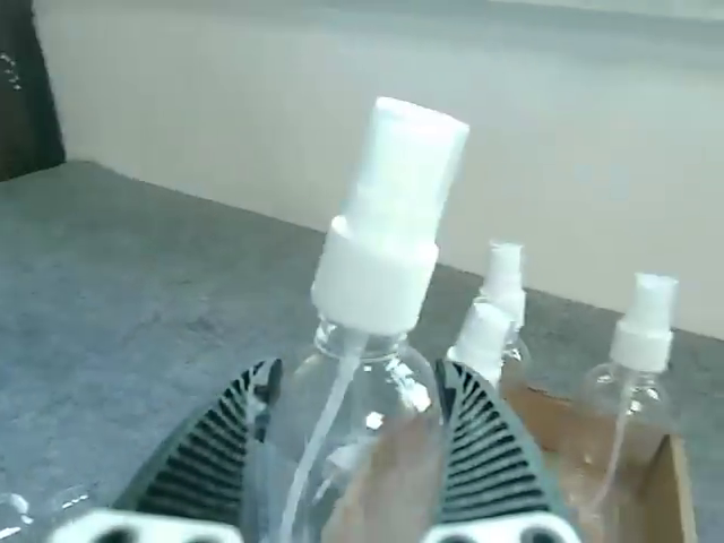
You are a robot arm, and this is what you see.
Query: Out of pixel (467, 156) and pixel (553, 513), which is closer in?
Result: Pixel (553, 513).
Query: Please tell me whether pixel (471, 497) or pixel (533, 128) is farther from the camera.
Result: Pixel (533, 128).
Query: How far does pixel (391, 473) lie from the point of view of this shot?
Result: Approximately 10.3 centimeters.
